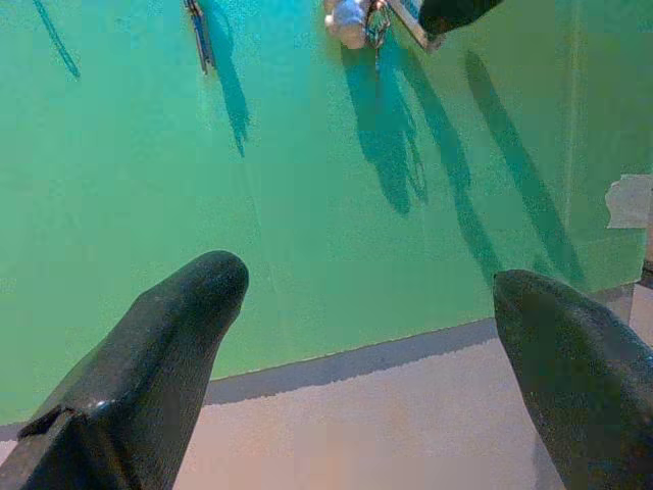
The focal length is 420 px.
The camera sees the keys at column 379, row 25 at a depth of 9.5 inches.
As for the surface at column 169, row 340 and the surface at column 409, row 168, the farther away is the surface at column 409, row 168.
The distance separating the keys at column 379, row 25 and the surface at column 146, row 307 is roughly 8.9 inches.
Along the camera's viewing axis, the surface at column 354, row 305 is 12.2 inches out.
